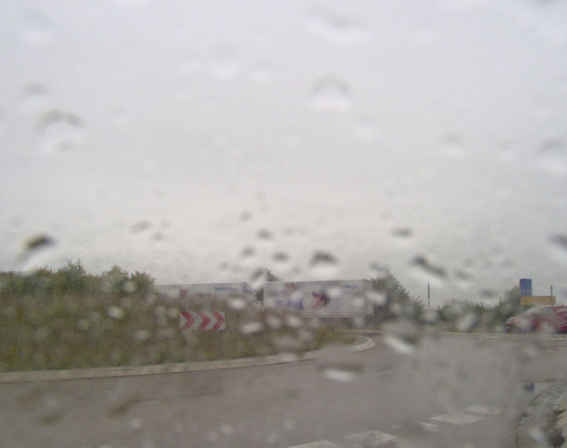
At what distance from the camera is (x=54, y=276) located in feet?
65.9

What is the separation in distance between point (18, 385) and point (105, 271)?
13583 mm

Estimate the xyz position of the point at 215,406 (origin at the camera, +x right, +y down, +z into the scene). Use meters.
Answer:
(-1.01, 2.67, 6.93)

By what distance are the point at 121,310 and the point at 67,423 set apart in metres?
10.5

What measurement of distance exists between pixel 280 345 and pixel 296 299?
19.1 m

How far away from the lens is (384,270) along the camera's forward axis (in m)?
43.8

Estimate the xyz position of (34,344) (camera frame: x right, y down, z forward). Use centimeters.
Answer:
(-658, 316, 1255)

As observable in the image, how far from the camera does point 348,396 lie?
764 centimetres

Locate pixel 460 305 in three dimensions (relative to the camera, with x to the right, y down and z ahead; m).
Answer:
(16.88, 7.70, 45.58)

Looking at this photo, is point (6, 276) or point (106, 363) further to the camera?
point (6, 276)

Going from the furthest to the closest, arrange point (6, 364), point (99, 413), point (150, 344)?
point (150, 344) > point (6, 364) > point (99, 413)

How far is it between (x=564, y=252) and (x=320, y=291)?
47.9 feet

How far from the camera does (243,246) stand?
1444 cm

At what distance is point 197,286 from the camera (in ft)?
119

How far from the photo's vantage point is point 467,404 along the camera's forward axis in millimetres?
6851

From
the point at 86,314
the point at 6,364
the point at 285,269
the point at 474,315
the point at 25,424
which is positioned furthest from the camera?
the point at 474,315

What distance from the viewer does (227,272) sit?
46.3ft

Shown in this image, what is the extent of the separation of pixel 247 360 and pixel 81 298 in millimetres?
8637

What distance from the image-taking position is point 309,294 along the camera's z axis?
3319 cm

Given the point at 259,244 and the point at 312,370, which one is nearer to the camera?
the point at 312,370

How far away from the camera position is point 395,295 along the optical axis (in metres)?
41.8

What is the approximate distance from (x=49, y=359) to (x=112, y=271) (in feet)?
39.9

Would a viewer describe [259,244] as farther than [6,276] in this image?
No
